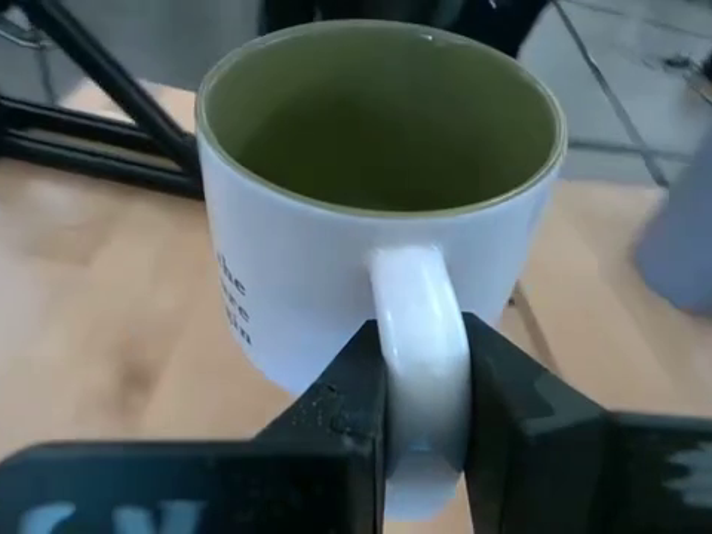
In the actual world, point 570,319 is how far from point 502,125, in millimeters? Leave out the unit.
153
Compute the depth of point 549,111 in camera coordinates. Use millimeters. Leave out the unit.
127
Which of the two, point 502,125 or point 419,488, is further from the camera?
point 502,125
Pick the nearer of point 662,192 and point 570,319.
point 570,319
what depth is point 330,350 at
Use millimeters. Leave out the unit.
128
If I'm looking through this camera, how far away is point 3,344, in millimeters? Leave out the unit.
342
